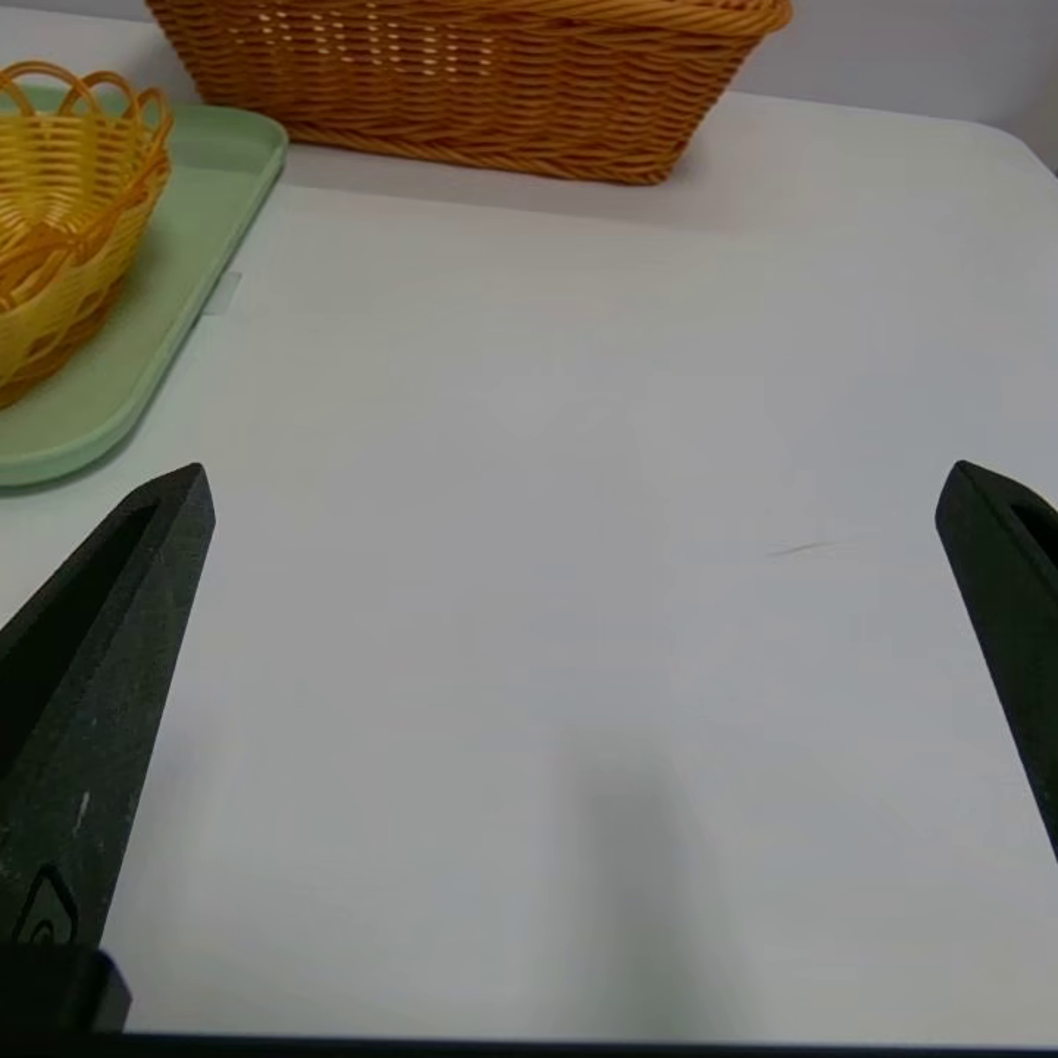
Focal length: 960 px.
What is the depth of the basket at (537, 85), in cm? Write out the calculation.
Physical size ~ 23.5 cm
Edges: (200, 91), (720, 91)
Size in pixels = 720 - 200 = 520 px
Distance from the camera = focal length * physical size / size in pixels = 960 * 23.5 / 520 = 43.4 cm
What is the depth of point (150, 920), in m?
0.181
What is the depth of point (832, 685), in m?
0.238
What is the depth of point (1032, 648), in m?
0.096
